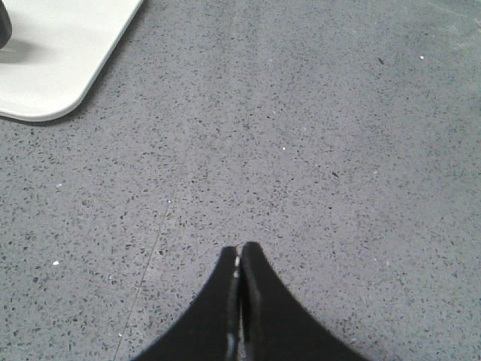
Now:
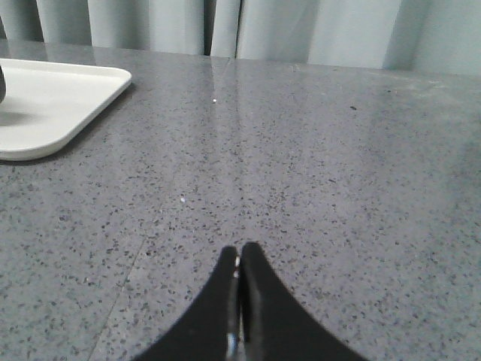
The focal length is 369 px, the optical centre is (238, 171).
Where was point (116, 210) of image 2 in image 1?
[133, 198]
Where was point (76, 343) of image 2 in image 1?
[105, 340]
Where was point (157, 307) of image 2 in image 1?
[167, 311]
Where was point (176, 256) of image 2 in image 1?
[185, 257]
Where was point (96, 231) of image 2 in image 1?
[115, 222]
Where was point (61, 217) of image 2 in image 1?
[83, 202]
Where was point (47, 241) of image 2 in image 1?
[74, 230]
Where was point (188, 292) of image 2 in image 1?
[192, 297]
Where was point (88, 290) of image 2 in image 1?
[112, 289]
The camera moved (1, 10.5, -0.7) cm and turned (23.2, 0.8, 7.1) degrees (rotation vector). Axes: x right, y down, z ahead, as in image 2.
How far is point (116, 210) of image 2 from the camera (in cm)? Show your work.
Match in image 1: (133, 198)
Lens distortion: small
Without the rotation = (133, 198) rotated by (-23.2, -0.8, -7.1) degrees = (128, 378)
Disparity in y = 378 - 210 = 168 px
Pixels from centre = 378 - 171 = 207 px
Depth = (focal length * move down - pixels from centre * move ahead) / disparity = (369 * 10.5 - 207 * (-0.7)) / 168 = (3874.5 - (-144.9)) / 168 = 4019.4 / 168 = 23.9 cm
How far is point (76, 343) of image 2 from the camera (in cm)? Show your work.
Match in image 1: (105, 340)
Lens distortion: small
Without the rotation = (105, 340) rotated by (-23.2, -0.8, -7.1) degrees = (90, 605)
Disparity in y = 605 - 343 = 262 px
Pixels from centre = 605 - 171 = 434 px
Depth = (focal length * move down - pixels from centre * move ahead) / disparity = (369 * 10.5 - 434 * (-0.7)) / 262 = (3874.5 - (-303.8)) / 262 = 4178.3 / 262 = 15.9 cm
